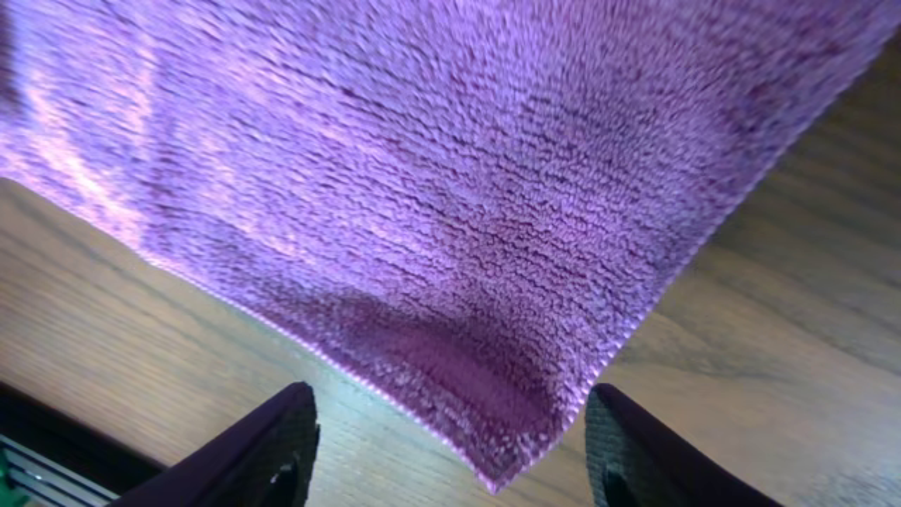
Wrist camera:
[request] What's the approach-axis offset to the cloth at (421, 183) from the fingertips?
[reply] 0.041 meters
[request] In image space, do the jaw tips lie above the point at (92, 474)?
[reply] yes
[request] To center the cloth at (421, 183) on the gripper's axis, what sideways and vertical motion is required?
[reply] left 0.006 meters / up 0.038 meters
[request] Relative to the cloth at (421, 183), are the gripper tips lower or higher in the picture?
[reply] lower
